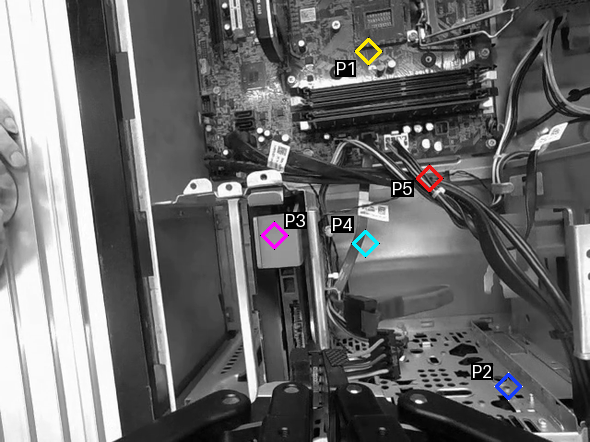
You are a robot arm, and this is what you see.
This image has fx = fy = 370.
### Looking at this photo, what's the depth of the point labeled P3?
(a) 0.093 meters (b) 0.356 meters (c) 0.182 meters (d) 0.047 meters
(c) 0.182 meters

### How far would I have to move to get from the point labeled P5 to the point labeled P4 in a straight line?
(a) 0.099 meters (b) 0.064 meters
(a) 0.099 meters

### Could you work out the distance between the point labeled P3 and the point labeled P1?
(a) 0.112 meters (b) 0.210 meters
(b) 0.210 meters

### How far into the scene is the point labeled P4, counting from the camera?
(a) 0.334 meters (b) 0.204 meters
(a) 0.334 meters

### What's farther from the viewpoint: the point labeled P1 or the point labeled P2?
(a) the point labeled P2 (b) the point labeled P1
(b) the point labeled P1

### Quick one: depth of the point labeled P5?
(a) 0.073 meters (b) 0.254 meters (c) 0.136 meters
(b) 0.254 meters

